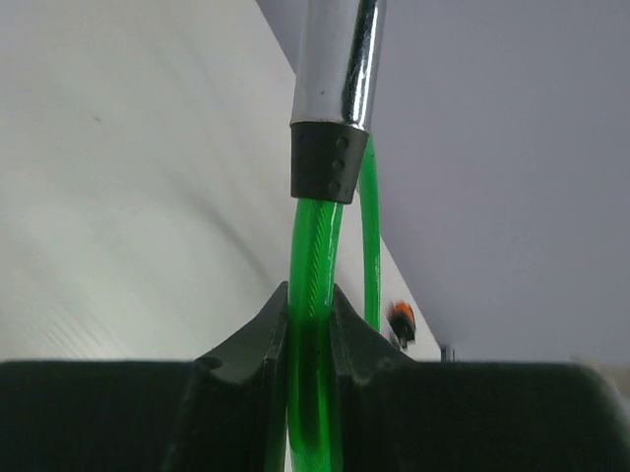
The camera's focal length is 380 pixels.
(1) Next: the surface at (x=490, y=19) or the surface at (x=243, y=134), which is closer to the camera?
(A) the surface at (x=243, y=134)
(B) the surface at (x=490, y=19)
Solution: (A) the surface at (x=243, y=134)
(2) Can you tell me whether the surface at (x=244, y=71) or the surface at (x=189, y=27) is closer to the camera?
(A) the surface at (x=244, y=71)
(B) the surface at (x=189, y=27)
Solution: (B) the surface at (x=189, y=27)
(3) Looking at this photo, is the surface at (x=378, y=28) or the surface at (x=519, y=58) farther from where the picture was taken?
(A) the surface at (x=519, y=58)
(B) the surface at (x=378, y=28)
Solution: (A) the surface at (x=519, y=58)
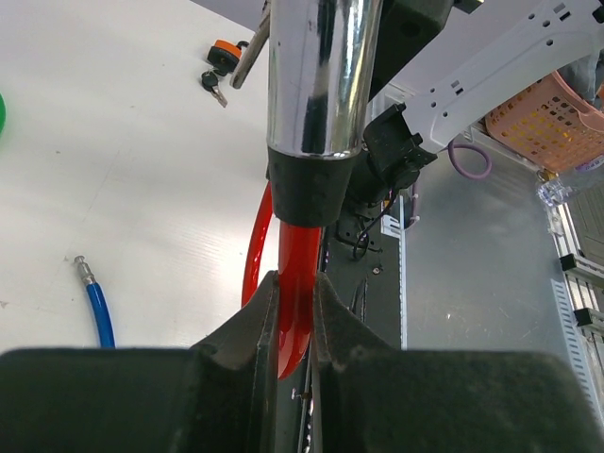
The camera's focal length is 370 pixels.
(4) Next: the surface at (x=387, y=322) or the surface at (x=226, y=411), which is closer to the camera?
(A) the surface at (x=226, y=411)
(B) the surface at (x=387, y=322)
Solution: (A) the surface at (x=226, y=411)
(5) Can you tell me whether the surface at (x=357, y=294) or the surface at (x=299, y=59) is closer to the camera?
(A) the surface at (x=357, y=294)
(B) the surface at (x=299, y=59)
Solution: (B) the surface at (x=299, y=59)
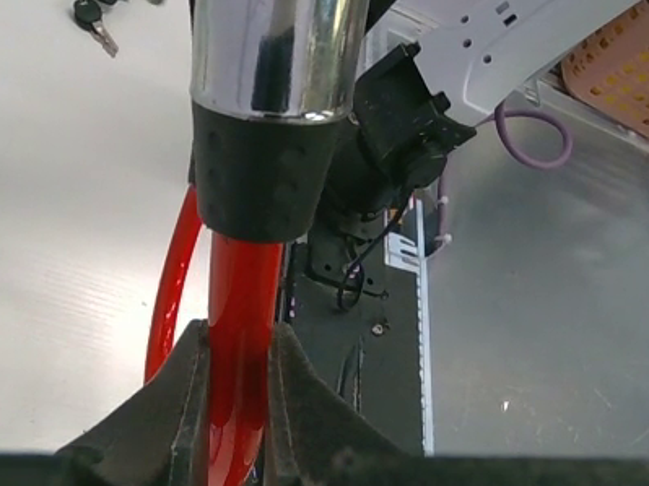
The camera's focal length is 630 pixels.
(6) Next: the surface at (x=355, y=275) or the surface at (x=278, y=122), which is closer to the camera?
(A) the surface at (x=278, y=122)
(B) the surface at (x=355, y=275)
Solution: (A) the surface at (x=278, y=122)
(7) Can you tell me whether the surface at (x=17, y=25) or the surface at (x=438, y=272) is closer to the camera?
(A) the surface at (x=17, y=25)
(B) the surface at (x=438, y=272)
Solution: (A) the surface at (x=17, y=25)
